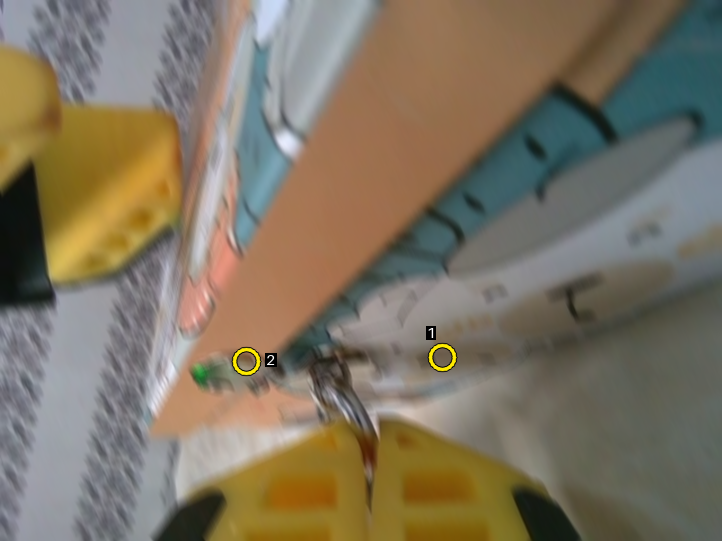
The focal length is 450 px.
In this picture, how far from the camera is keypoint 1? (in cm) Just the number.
9.5
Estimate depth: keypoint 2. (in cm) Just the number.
8.3
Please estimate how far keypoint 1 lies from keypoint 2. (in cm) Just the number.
4.1
